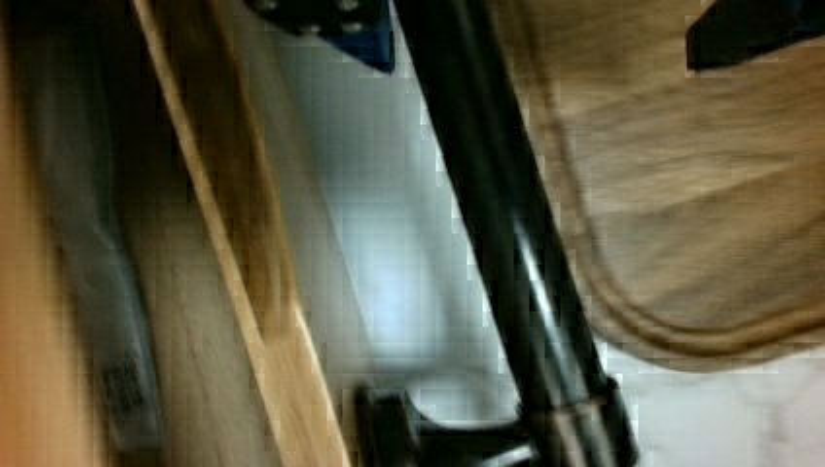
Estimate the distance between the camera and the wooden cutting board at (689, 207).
215 mm

